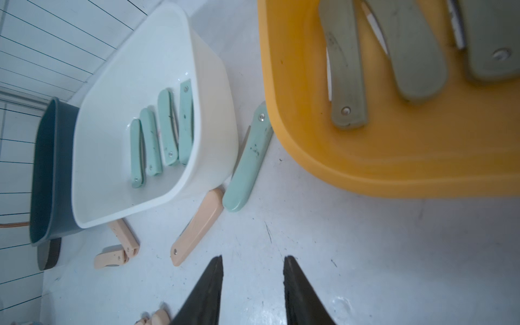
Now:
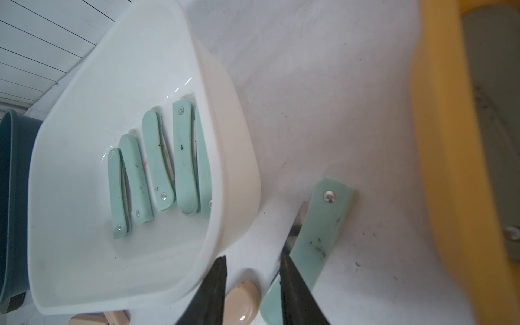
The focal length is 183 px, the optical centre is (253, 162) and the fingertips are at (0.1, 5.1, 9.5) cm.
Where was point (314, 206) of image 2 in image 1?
[253, 125]
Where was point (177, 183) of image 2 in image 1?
[180, 144]
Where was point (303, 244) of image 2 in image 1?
[247, 150]
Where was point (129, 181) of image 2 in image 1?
[145, 143]
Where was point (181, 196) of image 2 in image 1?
[182, 153]
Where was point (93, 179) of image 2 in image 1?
[119, 144]
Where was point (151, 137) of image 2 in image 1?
[163, 110]
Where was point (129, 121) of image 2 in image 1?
[147, 98]
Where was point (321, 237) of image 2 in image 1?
[256, 143]
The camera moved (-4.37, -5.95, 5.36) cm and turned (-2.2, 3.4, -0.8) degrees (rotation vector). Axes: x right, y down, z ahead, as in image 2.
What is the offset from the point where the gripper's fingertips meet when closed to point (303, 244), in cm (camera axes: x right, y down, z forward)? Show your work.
Match in image 1: (247, 150)
Lens distortion: small
Corrected for the turn = (247, 150) rotated by (2.2, -3.4, 0.8) degrees = (236, 143)
Shift in y = 143 - 244 = -101 px
Pixels from centre = 143 - 162 = -19 px
Depth = (focal length * move down - pixels from centre * move ahead) / shift = (183 * (-5.95) - (-19) * 5.36) / (-101) = (-1088.85 - (-101.84)) / (-101) = -987.01 / (-101) = 9.8 cm
Right of the camera: about 2.7 cm
Down from the camera: about 4.1 cm
From the fingertips = (right, down, depth) - fingertips = (2.7, 4.1, 9.8) - (0.1, 5.1, 9.5) = (2.6, -1.0, 0.3) cm
Is that point where the fingertips would close? maybe
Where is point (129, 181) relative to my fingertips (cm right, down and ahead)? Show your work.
Match in image 1: (145, 143)
Lens distortion: small
Corrected for the turn = (145, 143) rotated by (2.2, -3.4, 0.8) degrees = (130, 133)
Shift in y = 133 - 181 = -48 px
Pixels from centre = 133 - 162 = -29 px
Depth = (focal length * move down - pixels from centre * move ahead) / shift = (183 * (-5.95) - (-29) * 5.36) / (-48) = (-1088.85 - (-155.44)) / (-48) = -933.41 / (-48) = 19.4 cm
Right of the camera = (x - centre x) * depth / focal length = (129 - 253) * 19.4 / 183 = -13.1 cm
Down from the camera = (y - centre y) * depth / focal length = (181 - 162) * 19.4 / 183 = 2.0 cm
From the fingertips = (right, down, depth) - fingertips = (-13.1, 2.0, 19.4) - (0.1, 5.1, 9.5) = (-13.2, -3.1, 9.9) cm
Is that point where the fingertips would close? no
